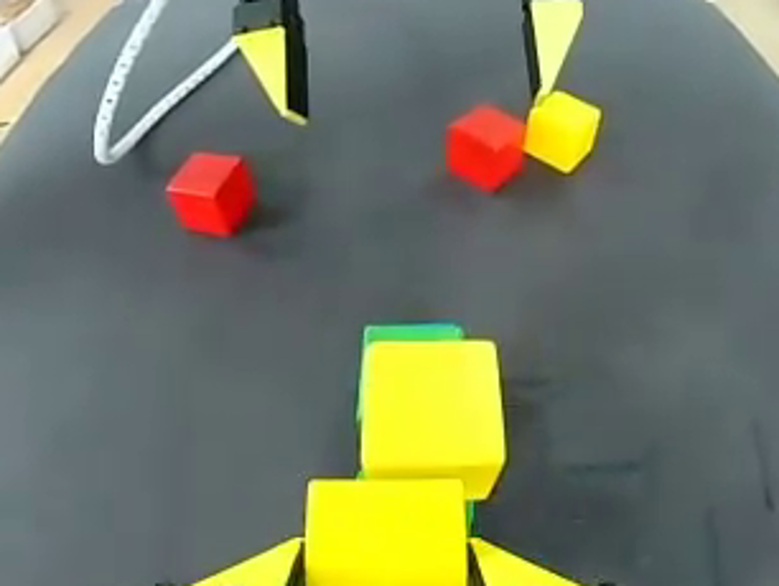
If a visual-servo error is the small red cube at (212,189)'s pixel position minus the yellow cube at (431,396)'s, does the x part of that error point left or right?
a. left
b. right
a. left
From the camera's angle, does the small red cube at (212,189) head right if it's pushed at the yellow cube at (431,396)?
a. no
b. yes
b. yes
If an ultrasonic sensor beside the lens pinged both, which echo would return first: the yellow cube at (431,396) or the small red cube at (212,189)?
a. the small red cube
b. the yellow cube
b. the yellow cube
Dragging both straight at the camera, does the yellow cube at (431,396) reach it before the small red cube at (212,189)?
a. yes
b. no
a. yes
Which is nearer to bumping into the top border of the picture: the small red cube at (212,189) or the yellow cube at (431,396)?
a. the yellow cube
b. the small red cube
b. the small red cube
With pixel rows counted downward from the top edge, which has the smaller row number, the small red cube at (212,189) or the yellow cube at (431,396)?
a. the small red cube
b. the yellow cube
a. the small red cube
